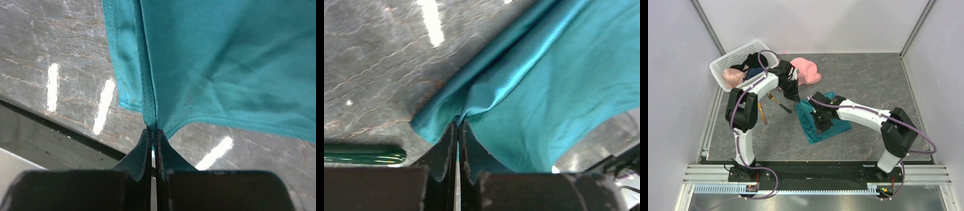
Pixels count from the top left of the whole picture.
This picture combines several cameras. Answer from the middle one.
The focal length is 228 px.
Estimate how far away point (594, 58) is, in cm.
24.5
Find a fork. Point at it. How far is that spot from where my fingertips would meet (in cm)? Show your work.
Where the fingertips would meet: at (458, 125), depth ≈ 14.9 cm
Fork: at (342, 153), depth ≈ 15.8 cm
Forward = object depth - fingertip depth = 15.8 - 14.9 = 0.9 cm
Right of the fingertips ≈ -8.2 cm
Down from the fingertips ≈ 2.0 cm
Distance = √(forward² + right² + down²) = √(0.9² + (-8.2)² + 2.0²) = 8.5 cm
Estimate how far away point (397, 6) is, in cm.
13.0
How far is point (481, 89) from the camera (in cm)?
16.8
